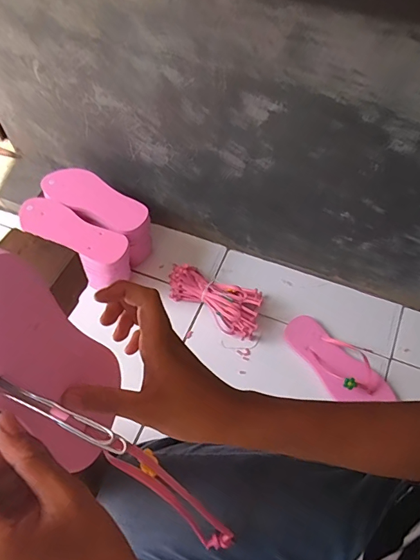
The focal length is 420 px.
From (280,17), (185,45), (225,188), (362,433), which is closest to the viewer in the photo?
(362,433)

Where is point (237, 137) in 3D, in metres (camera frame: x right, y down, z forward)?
(0.047, -0.239, 0.724)

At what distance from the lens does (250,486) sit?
41.5 cm

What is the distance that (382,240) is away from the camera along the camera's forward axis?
76.2cm

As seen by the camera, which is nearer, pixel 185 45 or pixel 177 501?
pixel 177 501

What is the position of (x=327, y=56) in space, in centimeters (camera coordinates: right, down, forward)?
(15.2, -28.7, 55.8)

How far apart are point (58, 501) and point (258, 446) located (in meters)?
0.17

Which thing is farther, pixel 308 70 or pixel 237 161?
pixel 237 161

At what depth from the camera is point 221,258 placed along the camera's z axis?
963 millimetres

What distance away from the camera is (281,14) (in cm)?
54.4

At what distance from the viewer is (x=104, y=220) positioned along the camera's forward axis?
0.84 meters

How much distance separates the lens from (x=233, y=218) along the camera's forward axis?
0.89 metres

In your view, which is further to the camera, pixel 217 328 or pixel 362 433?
pixel 217 328

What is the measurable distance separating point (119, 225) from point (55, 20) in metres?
0.34

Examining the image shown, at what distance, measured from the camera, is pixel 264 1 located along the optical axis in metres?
0.54

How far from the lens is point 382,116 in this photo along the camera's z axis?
58.3 cm

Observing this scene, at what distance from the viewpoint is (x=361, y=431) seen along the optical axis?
0.36 metres

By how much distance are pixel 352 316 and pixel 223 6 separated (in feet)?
1.93

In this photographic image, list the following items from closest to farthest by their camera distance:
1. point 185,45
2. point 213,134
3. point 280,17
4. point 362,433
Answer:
point 362,433
point 280,17
point 185,45
point 213,134

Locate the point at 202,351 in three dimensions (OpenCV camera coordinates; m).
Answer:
(-0.015, 0.143, 0.844)

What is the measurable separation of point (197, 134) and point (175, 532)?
2.003 feet

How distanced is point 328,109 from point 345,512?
0.52 metres

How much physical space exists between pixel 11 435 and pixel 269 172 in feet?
2.05
